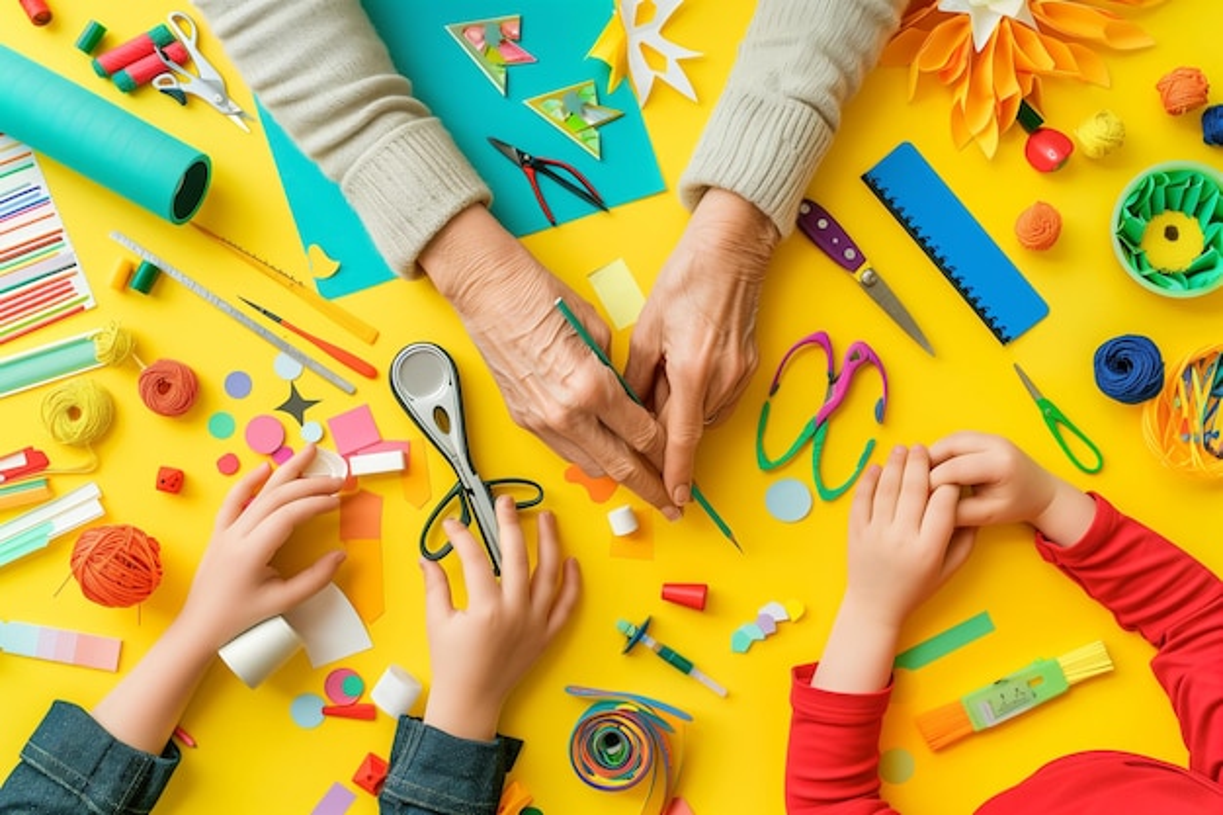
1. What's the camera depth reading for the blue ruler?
107.2 cm.
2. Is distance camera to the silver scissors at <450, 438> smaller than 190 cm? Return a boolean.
True
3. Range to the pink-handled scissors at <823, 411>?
107.0 cm.
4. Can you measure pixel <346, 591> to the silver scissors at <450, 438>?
12.2 cm.
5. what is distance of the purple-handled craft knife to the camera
107.2 cm.
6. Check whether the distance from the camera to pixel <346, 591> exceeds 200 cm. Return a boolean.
False
